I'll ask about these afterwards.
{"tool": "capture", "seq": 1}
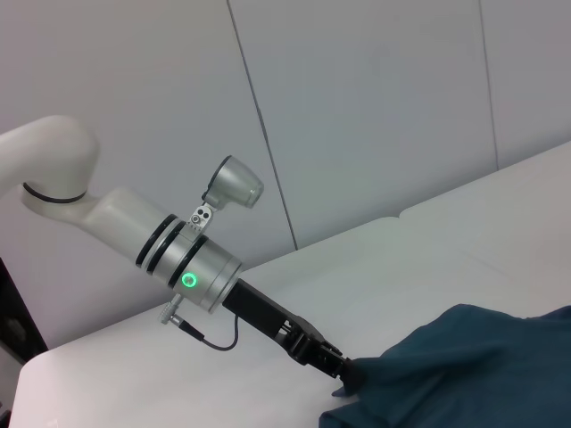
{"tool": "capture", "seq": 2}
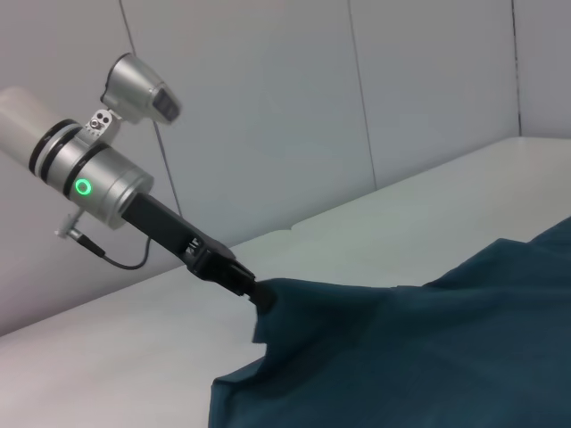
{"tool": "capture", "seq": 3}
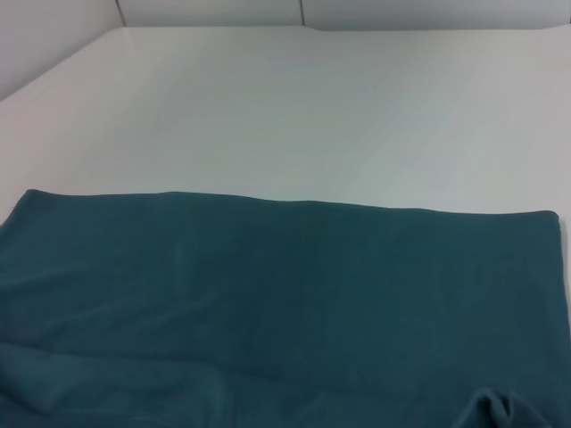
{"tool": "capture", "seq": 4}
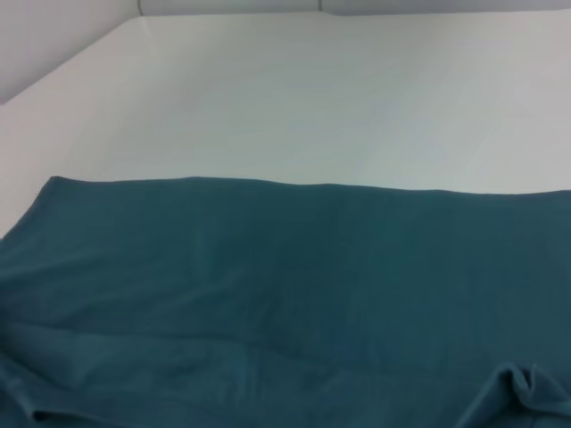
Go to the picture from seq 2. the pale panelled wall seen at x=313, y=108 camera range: 91.8 centimetres
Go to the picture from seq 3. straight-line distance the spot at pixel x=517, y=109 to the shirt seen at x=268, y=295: 34.1 centimetres
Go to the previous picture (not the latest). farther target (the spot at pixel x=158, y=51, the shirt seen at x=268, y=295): The spot at pixel x=158, y=51
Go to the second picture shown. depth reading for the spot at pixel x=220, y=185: 87.2 centimetres
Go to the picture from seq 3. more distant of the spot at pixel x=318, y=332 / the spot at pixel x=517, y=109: The spot at pixel x=517, y=109
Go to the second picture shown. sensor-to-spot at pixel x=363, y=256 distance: 75.2 centimetres
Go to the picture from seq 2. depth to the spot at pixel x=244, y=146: 87.5 centimetres
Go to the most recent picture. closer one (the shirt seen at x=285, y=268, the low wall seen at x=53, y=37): The shirt
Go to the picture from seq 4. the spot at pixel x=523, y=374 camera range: 32.7 centimetres
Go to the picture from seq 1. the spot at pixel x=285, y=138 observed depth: 78.7 centimetres
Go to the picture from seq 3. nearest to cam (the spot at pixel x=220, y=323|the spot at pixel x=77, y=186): The spot at pixel x=220, y=323
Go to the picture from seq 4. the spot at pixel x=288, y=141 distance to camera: 58.1 centimetres
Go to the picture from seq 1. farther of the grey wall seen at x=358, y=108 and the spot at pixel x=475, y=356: The grey wall seen at x=358, y=108
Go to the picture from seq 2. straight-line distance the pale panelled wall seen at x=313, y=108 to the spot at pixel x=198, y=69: 20.9 centimetres
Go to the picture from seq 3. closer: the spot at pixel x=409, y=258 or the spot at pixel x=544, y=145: The spot at pixel x=409, y=258
